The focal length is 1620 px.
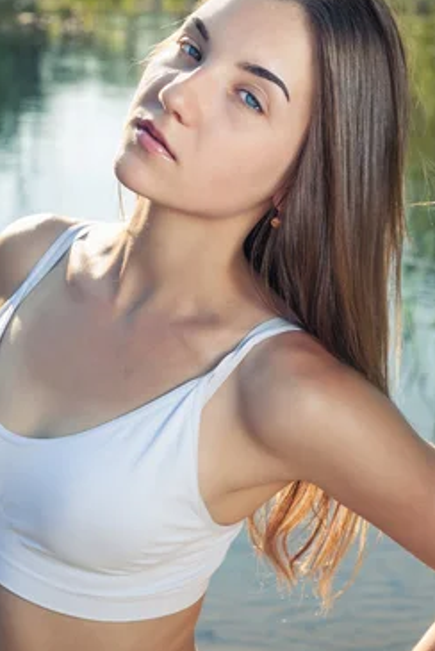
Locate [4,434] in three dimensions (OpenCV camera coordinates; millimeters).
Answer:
(-208, 106, 1586)

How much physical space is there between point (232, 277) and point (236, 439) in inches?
8.9

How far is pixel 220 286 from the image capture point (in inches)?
66.7

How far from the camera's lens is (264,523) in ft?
6.37

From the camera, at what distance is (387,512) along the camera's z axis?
5.10 feet

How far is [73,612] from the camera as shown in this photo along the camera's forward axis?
1585 millimetres

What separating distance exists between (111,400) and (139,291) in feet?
0.52

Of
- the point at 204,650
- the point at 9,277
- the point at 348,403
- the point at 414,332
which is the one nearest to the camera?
the point at 348,403

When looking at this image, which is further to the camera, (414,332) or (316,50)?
(414,332)

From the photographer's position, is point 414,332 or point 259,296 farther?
point 414,332

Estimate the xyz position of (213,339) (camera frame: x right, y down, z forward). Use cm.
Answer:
(0, 1, 163)

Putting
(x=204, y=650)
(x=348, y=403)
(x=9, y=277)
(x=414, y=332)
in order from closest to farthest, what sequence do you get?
(x=348, y=403) → (x=9, y=277) → (x=204, y=650) → (x=414, y=332)

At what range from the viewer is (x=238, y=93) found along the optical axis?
5.25 feet

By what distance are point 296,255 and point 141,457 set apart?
30 cm

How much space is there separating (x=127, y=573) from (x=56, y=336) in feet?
0.88

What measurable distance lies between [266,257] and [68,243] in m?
0.24

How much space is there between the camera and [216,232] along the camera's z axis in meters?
1.69

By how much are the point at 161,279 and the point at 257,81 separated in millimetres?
241

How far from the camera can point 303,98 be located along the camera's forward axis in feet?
5.30

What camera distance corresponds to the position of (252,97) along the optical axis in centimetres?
161

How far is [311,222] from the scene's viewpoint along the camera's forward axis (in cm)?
168

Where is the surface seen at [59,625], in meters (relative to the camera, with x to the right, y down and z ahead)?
(-0.15, 0.29, 1.60)

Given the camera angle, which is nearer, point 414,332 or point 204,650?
point 204,650
